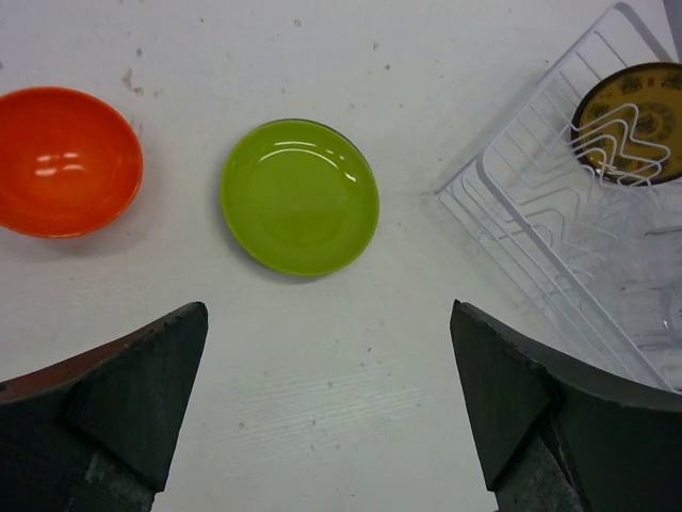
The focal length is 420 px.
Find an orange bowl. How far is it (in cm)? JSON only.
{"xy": [69, 149], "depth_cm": 32.2}
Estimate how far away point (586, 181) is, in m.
0.55
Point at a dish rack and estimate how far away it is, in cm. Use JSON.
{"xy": [588, 244], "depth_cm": 53.1}
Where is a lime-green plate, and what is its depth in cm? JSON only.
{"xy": [299, 194], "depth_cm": 39.9}
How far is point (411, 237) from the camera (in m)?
0.44
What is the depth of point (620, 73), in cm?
46.3
